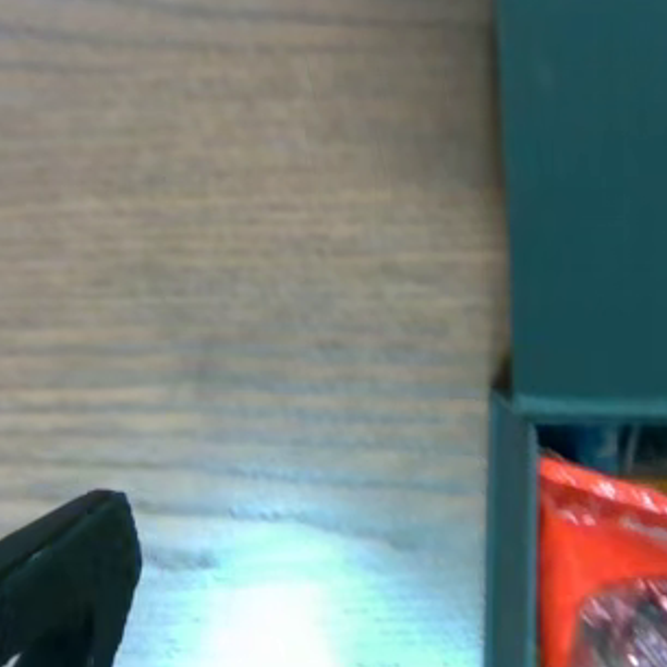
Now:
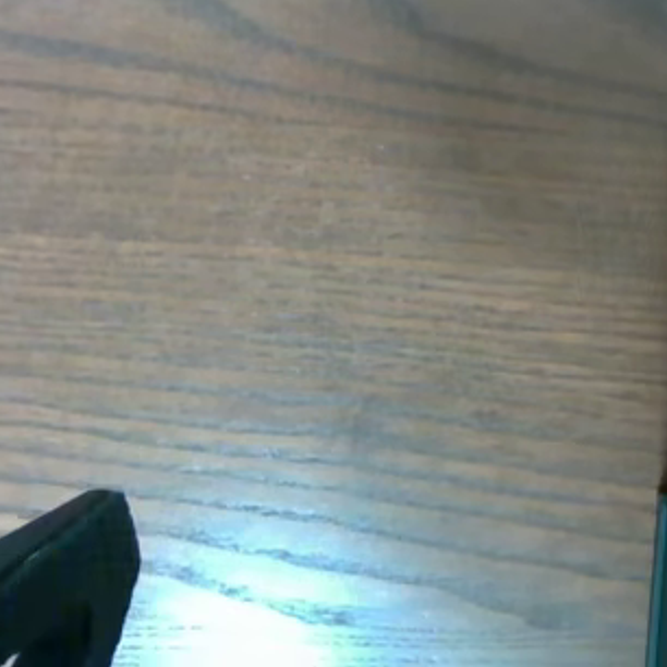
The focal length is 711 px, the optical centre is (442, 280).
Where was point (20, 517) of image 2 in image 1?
out of view
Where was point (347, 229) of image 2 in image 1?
[169, 173]
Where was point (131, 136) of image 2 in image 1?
out of view
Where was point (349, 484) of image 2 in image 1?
[198, 429]
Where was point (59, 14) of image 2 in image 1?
out of view
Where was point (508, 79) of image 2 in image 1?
[319, 0]
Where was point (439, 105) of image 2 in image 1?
[250, 35]
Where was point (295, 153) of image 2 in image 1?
[108, 102]
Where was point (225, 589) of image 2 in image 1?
hidden
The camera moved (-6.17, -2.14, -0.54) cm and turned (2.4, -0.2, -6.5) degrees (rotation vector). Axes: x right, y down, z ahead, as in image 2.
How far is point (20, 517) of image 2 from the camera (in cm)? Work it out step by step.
Match in image 1: out of view, so can't triangulate
Depth ≈ 26.3 cm
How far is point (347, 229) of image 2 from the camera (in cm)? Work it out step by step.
Match in image 1: (169, 173)
Lens distortion: small
With the camera's turn undone = (169, 173) rotated by (-2.4, 0.2, 6.5) degrees = (186, 174)
Disparity in x = 186 - 347 = -161 px
Pixels from centre = 186 - 442 = -256 px
Depth = (focal length × move right - pixels from centre × move ahead) / disparity = (711 × (-6.17) - (-256) × (-0.54)) / (-161) = (-4386.87 - 138.24) / (-161) = -4525.11 / (-161) = 28.1 cm
